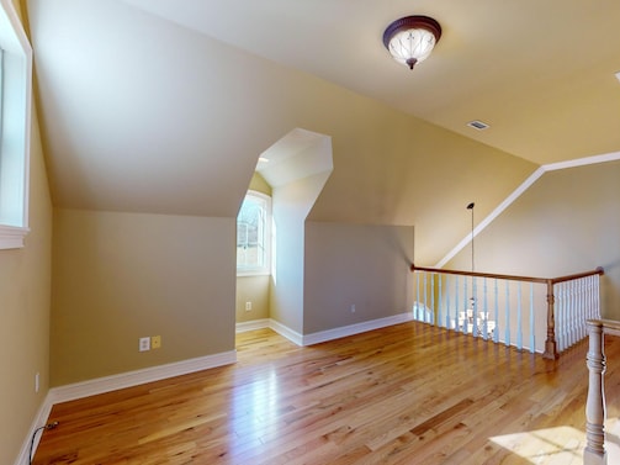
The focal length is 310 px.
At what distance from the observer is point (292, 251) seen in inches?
162

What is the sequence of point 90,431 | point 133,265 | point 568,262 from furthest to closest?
point 568,262 → point 133,265 → point 90,431

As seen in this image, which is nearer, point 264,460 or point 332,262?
point 264,460

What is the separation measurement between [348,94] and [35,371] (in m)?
3.12

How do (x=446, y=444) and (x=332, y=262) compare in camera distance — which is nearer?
(x=446, y=444)

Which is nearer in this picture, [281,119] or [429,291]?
[281,119]

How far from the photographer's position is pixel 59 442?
7.20 ft

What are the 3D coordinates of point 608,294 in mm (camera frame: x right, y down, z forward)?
(4474, 923, 4272)

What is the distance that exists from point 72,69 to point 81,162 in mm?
712

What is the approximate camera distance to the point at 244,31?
6.55 feet

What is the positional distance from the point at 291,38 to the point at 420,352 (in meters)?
3.33

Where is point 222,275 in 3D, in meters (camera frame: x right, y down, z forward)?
(-0.91, 0.46, 3.40)

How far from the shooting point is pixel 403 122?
323 centimetres

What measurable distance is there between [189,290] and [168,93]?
6.05 feet

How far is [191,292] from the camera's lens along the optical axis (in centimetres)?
325

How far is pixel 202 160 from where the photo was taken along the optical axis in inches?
112

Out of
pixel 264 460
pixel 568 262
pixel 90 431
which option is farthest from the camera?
pixel 568 262

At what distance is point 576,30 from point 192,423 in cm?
367

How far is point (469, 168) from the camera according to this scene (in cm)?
430

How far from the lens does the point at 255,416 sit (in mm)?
2379

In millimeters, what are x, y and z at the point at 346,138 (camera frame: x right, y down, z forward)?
(396, -960, 3159)

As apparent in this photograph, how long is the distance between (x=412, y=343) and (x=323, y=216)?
1939 mm

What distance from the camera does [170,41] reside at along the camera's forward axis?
80.0 inches
